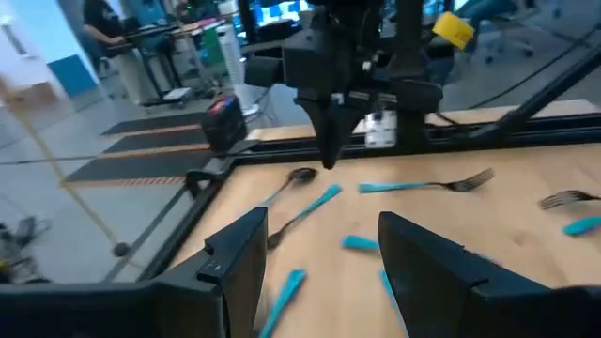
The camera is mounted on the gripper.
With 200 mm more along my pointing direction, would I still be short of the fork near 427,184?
Yes

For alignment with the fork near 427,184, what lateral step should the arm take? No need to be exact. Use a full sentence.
To line the gripper up with the fork near 427,184, it needs to move 0.19 m right.

